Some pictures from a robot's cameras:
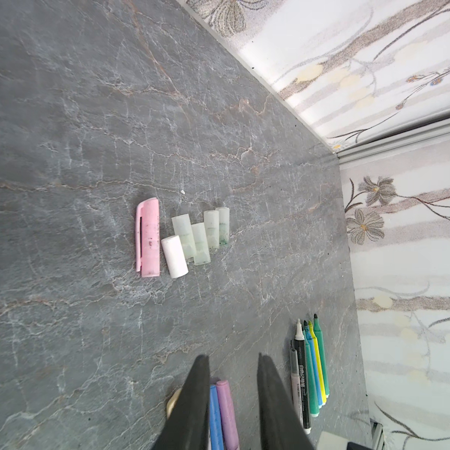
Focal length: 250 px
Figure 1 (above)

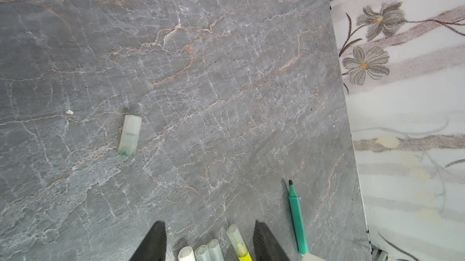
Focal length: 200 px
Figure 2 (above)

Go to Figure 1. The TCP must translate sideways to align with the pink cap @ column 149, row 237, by 63 mm left.
